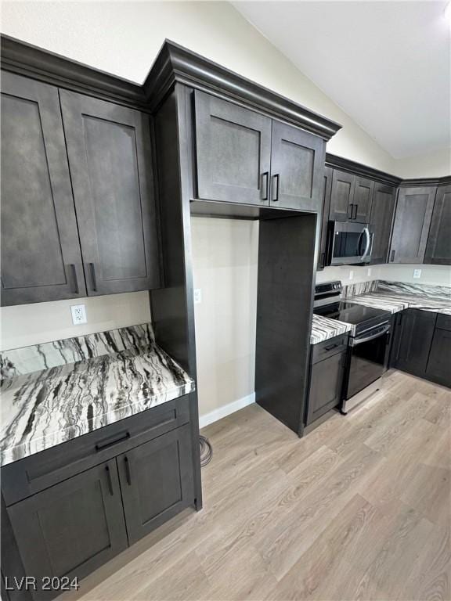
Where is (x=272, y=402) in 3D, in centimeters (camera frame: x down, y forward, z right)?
(101, 236, 47)

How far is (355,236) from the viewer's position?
242cm

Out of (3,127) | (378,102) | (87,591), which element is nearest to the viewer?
(3,127)

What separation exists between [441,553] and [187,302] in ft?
6.56

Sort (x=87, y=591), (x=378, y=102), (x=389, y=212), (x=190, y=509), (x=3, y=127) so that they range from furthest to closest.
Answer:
(x=389, y=212) > (x=378, y=102) > (x=190, y=509) > (x=87, y=591) > (x=3, y=127)

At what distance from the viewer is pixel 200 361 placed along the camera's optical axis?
6.92ft

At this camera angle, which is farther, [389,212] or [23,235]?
[389,212]

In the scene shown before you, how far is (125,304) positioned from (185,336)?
1.91 feet

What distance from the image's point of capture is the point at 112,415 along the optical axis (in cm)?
107

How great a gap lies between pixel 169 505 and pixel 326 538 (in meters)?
0.95

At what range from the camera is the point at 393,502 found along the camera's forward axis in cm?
162

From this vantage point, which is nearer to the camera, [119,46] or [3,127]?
[3,127]

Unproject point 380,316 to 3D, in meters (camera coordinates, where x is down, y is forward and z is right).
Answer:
(0.16, 2.43, 1.57)

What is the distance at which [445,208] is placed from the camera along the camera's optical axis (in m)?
2.77

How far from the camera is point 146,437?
1.20 metres

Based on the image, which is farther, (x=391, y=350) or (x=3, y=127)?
(x=391, y=350)

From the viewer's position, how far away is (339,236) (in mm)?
2273

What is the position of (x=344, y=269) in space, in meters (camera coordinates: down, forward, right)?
(-0.40, 3.12, 1.55)

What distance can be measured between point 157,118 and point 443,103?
2.73m

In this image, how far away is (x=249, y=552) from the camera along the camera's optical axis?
4.48 feet

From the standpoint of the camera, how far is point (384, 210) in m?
2.84

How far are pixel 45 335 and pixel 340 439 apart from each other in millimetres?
2417

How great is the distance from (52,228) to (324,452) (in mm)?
2434
